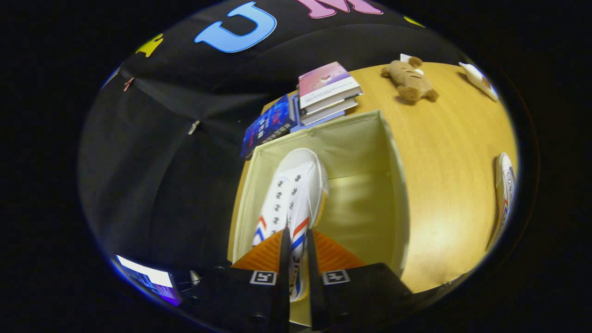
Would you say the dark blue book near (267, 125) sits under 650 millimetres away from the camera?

Yes

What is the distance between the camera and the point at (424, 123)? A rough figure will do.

237 millimetres

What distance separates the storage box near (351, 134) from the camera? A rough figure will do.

172 millimetres

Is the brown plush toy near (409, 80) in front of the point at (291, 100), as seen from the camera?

Yes

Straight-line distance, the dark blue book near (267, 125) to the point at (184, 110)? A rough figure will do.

690 millimetres

